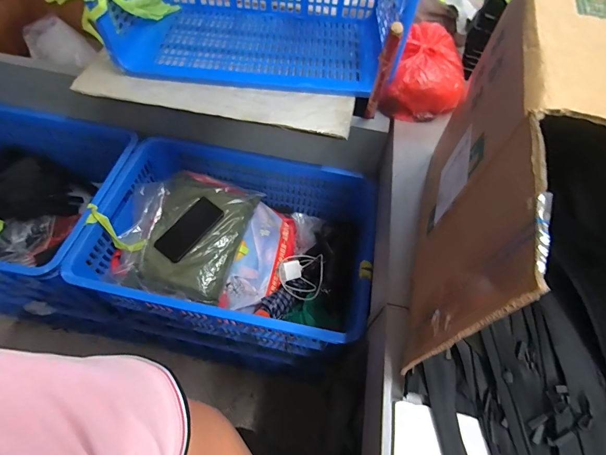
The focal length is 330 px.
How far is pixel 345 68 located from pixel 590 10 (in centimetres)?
50.5

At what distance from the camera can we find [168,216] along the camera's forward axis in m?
0.823

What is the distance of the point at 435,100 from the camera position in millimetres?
691

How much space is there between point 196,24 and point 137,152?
0.352 metres

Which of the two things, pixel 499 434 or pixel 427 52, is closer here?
pixel 499 434

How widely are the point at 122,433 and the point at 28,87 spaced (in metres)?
0.987

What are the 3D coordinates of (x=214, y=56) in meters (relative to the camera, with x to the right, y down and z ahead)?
(-0.207, -0.401, 0.782)

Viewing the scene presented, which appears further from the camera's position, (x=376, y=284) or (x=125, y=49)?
(x=125, y=49)

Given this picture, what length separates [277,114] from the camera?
2.281 feet

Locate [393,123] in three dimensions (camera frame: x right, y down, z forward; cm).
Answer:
(19.5, -22.5, 71.9)

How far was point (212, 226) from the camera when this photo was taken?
820 mm

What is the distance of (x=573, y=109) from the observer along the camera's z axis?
26.5 cm

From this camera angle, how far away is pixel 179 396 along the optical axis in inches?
11.42

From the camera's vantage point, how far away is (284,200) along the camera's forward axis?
957 millimetres

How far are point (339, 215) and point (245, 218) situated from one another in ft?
0.841

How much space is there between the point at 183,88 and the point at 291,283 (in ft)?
1.687

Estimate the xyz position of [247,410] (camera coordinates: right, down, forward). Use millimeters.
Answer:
(-171, 565, 1032)

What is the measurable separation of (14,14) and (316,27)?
2.881ft

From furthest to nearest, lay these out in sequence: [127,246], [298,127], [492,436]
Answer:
[127,246] → [298,127] → [492,436]

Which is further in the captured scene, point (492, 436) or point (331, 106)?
point (331, 106)

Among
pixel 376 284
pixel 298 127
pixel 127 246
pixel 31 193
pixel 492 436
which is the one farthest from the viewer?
pixel 31 193

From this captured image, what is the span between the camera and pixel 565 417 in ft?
1.266

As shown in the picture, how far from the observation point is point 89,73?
28.63 inches
